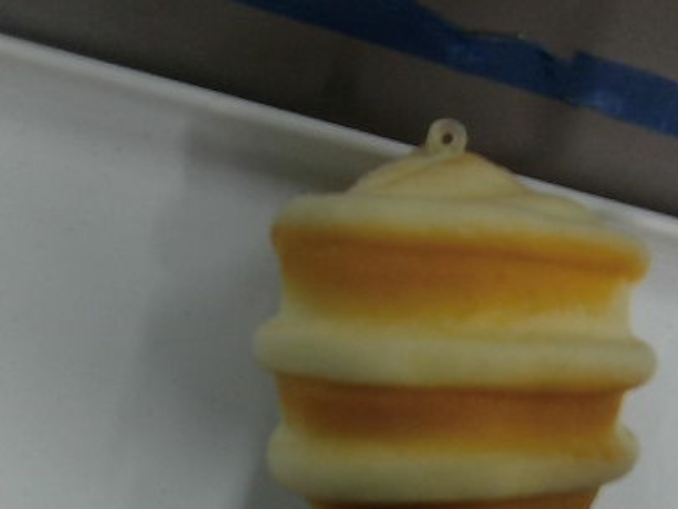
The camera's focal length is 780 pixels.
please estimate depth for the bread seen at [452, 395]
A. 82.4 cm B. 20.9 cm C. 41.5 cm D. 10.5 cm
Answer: D
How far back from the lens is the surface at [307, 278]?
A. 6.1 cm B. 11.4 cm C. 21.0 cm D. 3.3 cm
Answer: B
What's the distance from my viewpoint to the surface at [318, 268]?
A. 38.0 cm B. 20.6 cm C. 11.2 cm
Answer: C
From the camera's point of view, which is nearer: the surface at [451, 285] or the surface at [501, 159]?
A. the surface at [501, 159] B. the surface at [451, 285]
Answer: B
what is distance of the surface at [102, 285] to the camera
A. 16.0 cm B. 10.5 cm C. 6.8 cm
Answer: A
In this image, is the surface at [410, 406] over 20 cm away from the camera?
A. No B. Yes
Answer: A
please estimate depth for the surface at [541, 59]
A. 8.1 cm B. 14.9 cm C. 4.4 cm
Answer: B
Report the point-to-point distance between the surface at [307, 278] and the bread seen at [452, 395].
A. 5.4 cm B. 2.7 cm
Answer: B
